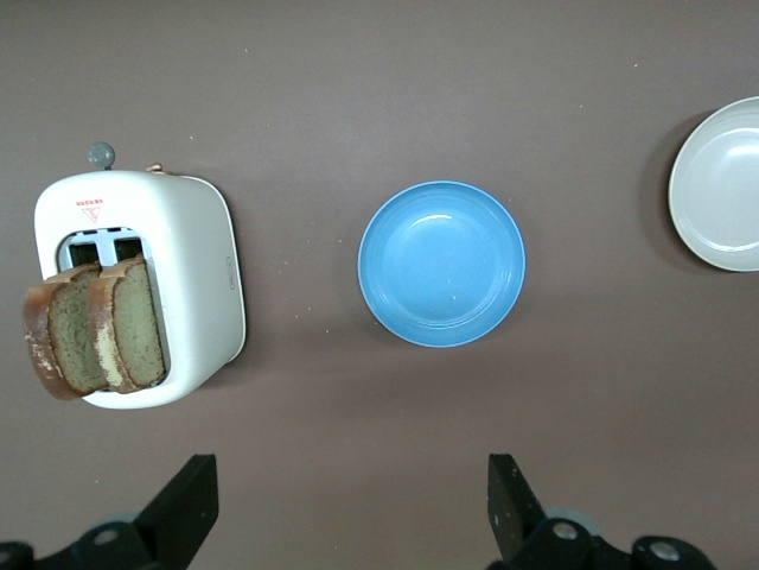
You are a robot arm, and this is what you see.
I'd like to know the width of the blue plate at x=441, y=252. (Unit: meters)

roughly 0.199 m

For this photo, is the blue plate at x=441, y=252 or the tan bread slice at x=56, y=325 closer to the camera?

the tan bread slice

